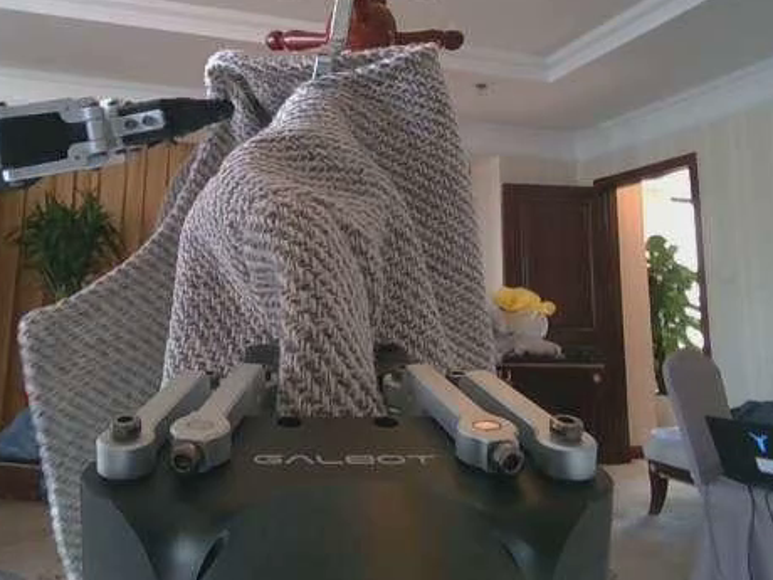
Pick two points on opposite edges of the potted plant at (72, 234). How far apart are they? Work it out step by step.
Physical size ≈ 62.3 cm
Edges: (30, 268), (105, 209)
Size in the image = √((105 - 30)² + (268 - 209)²) = 95 px
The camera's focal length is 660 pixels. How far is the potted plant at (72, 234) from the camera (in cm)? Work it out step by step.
Depth = focal length · physical size / size in the image = 660 · 62.3 / 95 = 432.8 cm
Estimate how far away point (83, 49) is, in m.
3.93
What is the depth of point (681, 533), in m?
3.13
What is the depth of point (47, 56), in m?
4.05
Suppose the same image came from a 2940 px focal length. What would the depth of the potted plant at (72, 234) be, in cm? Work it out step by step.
Depth = focal length · physical size / size in the image = 2940 · 62.3 / 95 = 1928.0 cm
